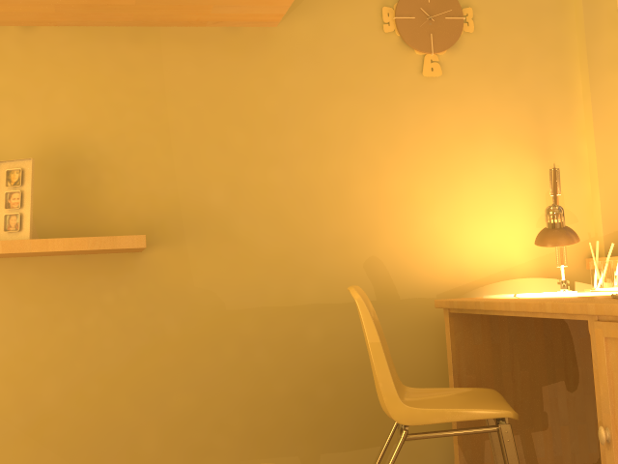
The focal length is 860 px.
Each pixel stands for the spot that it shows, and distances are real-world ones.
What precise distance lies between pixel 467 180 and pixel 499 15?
66cm

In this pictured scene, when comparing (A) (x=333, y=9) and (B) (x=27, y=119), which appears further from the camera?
(A) (x=333, y=9)

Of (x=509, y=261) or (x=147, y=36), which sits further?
(x=509, y=261)

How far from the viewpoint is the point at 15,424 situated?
110 inches

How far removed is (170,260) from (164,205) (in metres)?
0.19

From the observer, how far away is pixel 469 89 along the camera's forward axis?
327 cm

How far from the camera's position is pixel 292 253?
120 inches

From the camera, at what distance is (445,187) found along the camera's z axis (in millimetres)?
3218

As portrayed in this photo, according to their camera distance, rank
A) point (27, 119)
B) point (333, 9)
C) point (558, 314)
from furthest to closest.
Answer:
point (333, 9)
point (27, 119)
point (558, 314)

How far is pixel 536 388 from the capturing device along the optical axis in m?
3.06

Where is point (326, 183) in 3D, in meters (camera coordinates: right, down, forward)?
(0.06, -0.18, 3.11)

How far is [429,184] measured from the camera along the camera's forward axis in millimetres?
3203

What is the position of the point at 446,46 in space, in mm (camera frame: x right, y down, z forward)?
(515, -694, 3237)

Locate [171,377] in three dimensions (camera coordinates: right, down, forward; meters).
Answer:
(-0.47, 0.50, 2.93)

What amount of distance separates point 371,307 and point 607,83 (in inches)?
54.4

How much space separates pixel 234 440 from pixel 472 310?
92 centimetres

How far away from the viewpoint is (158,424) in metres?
2.91

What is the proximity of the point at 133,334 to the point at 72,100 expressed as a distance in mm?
838

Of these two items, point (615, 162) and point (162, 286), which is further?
point (615, 162)

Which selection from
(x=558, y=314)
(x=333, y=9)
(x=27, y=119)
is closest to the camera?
(x=558, y=314)

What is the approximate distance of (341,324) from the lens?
3.09m

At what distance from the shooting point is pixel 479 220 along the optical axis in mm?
3242

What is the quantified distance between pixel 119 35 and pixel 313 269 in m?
1.08
